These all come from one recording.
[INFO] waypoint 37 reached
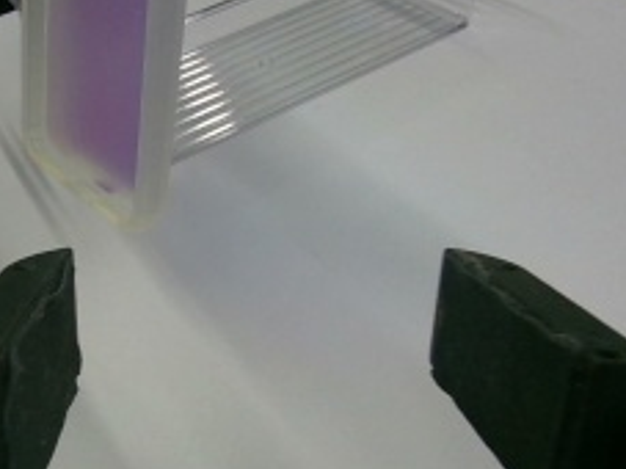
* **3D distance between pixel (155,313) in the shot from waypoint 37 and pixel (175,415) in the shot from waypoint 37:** 1.9 inches.
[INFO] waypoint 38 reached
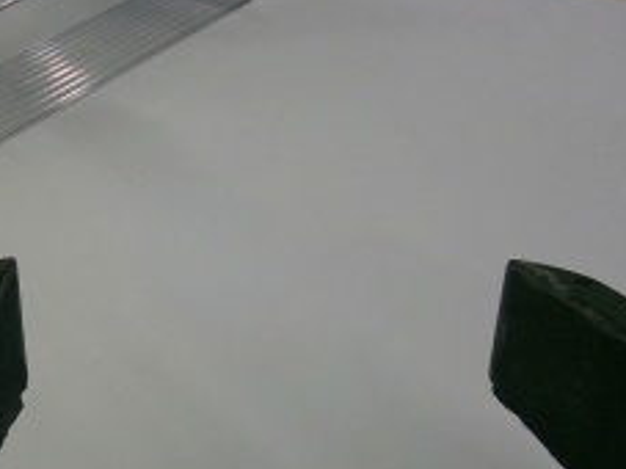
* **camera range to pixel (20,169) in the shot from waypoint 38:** 12.4 inches.
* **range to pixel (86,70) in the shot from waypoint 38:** 15.3 inches.
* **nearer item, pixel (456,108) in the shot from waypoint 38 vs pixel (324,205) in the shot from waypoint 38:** Pixel (324,205) in the shot from waypoint 38.
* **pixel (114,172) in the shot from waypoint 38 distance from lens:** 12.1 inches.
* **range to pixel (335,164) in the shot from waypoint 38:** 12.0 inches.
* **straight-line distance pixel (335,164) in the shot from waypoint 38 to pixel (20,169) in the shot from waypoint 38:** 6.8 inches.
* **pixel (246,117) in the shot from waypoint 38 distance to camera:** 13.3 inches.
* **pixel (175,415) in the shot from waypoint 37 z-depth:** 8.2 inches.
